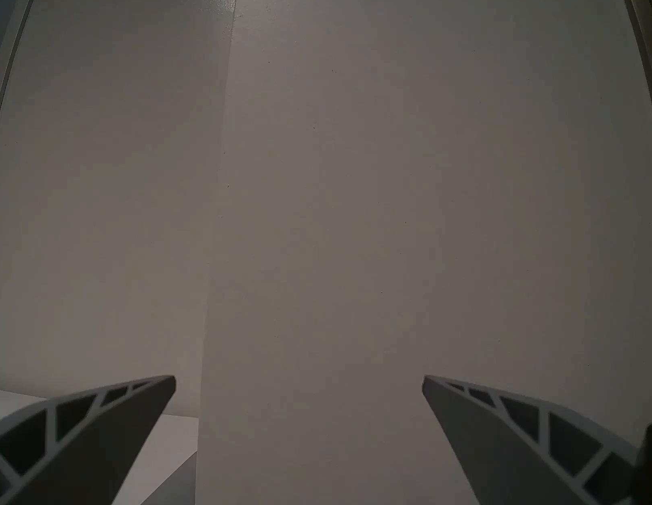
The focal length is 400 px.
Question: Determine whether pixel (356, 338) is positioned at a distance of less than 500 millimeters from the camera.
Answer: Yep

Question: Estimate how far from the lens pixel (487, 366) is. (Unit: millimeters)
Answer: It's roughly 212 millimeters from the lens.

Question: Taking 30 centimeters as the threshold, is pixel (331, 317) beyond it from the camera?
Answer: Nope

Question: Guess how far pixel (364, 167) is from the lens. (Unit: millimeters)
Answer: About 225 millimeters from the camera.

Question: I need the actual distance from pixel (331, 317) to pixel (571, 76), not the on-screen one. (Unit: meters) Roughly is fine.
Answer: Straight line: 0.22 meters.

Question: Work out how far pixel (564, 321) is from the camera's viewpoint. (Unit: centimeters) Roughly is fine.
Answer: I'd say 22 centimeters.

